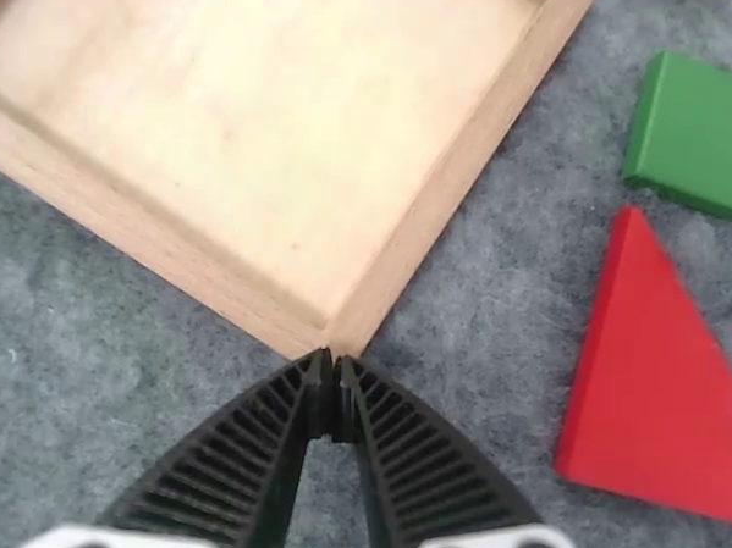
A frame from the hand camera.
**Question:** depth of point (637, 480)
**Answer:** Its depth is about 130 millimetres.

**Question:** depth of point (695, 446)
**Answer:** Its depth is about 133 millimetres.

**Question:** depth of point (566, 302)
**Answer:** Its depth is about 141 millimetres.

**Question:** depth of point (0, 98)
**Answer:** Its depth is about 128 millimetres.

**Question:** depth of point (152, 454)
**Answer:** Its depth is about 128 millimetres.

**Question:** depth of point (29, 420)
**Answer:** Its depth is about 126 millimetres.

